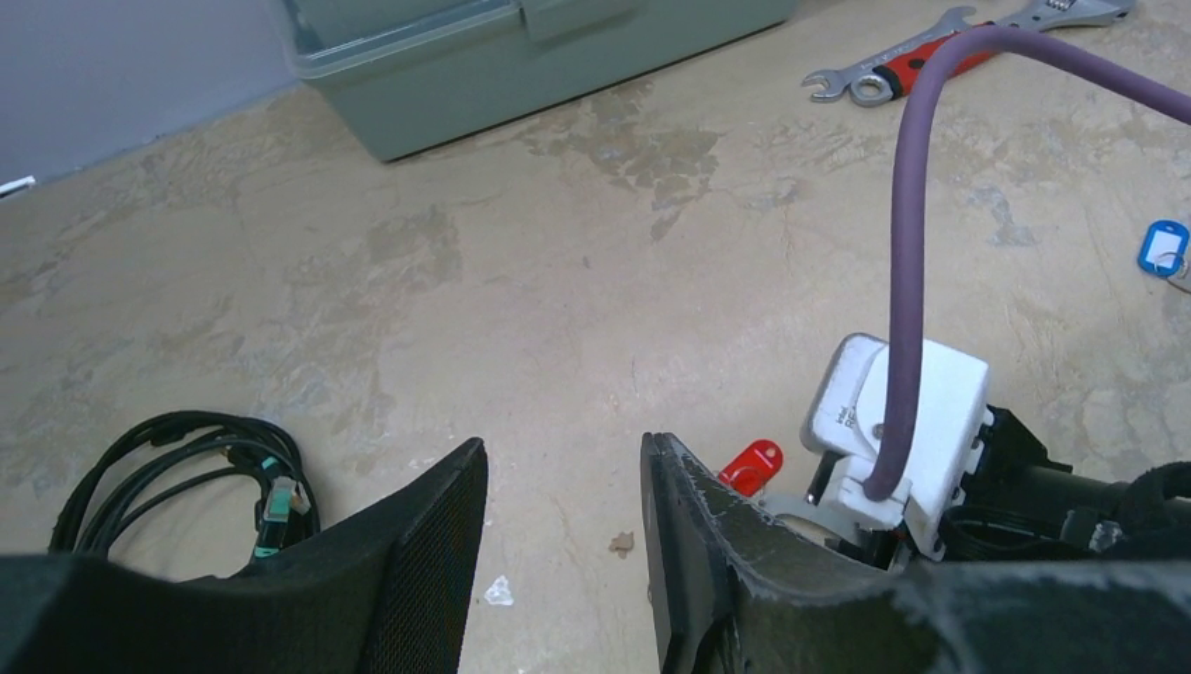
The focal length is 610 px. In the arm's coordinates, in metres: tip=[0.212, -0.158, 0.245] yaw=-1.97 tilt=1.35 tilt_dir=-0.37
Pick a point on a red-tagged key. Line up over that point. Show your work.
Red-tagged key: at (754, 466)
Where the gripper would land: (640, 577)
Gap right in the image ≈ 0.072 m
Gap up in the image ≈ 0.062 m
Image right, in the arm's axes = (cos(yaw), sin(yaw)) = (cos(-1.97), sin(-1.97)) = (-0.389, -0.921)
Image up, in the arm's axes = (-sin(yaw), cos(yaw)) = (0.921, -0.389)
Move = gap right × image right + gap up × image up = 0.072 × (-0.389, -0.921) + 0.062 × (0.921, -0.389) = (0.029, -0.090) m
Goal = tip + move = (0.212, -0.158) + (0.029, -0.090) = (0.241, -0.248) m
Distance to move = √(0.029² + (-0.090)²) = 0.095 m
Lined up before the move (within 0.02 m)? 0.095 ≥ 0.02, so no
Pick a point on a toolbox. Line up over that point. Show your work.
Toolbox: at (427, 69)
Where the gripper would land: (640, 577)
Gap right in the image ≈ -0.142 m
Gap up in the image ≈ 0.343 m
Image right, in the arm's axes = (cos(yaw), sin(yaw)) = (cos(-1.97), sin(-1.97)) = (-0.389, -0.921)
Image up, in the arm's axes = (-sin(yaw), cos(yaw)) = (0.921, -0.389)
Move = gap right × image right + gap up × image up = -0.142 × (-0.389, -0.921) + 0.343 × (0.921, -0.389) = (0.371, -0.003) m
Goal = tip + move = (0.212, -0.158) + (0.371, -0.003) = (0.583, -0.161) m
Distance to move = √(0.371² + (-0.003)²) = 0.371 m
Lined up before the move (within 0.02 m)? 0.371 ≥ 0.02, so no
